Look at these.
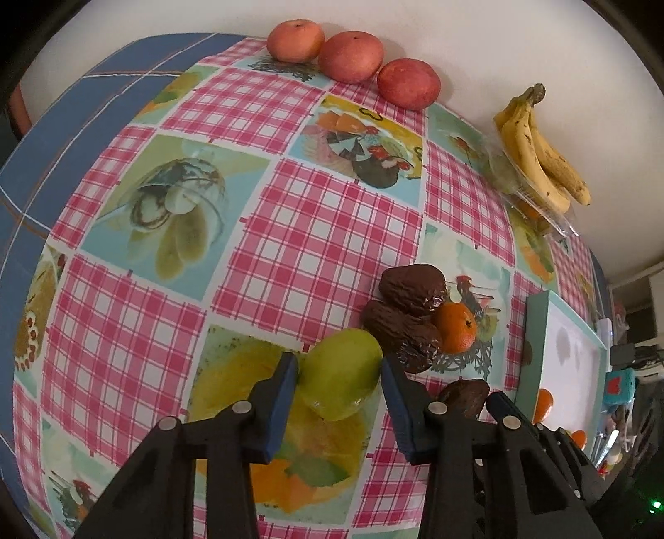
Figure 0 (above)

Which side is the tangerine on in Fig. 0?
Right.
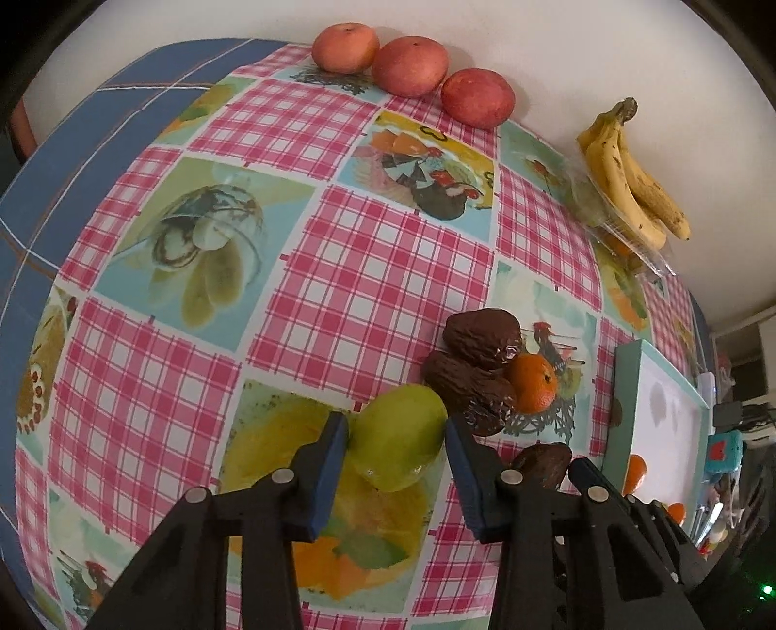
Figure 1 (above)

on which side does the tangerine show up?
Right.
